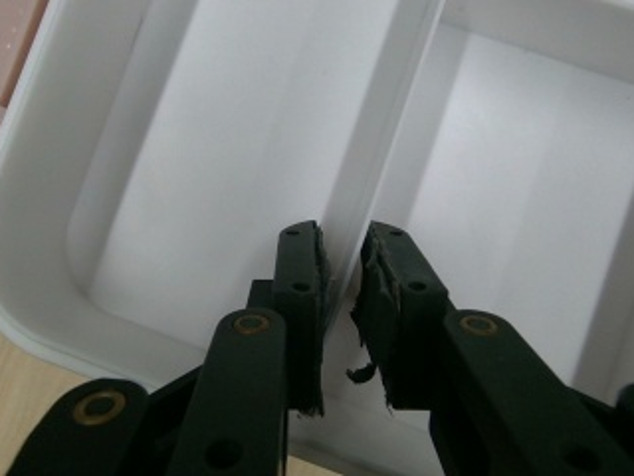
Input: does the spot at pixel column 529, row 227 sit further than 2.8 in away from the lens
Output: yes
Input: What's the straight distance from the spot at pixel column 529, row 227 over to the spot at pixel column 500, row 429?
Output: about 119 mm
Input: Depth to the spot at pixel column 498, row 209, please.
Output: about 157 mm
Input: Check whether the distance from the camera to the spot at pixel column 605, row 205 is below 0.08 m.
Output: no
